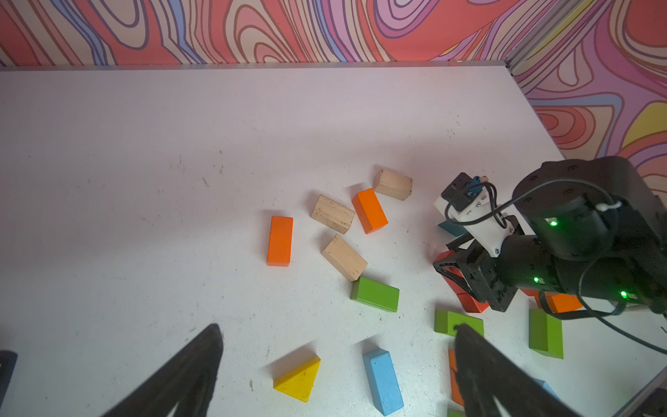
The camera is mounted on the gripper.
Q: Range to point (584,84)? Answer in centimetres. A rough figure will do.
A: About 57 centimetres.
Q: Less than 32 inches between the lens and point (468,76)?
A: Yes
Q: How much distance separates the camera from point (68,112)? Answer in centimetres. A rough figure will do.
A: I'd say 33 centimetres.
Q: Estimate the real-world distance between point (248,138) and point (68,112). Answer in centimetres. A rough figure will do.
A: Best guess: 24 centimetres.
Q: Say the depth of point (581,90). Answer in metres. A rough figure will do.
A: Estimated at 0.58 metres.
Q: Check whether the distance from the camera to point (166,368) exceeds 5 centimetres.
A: Yes
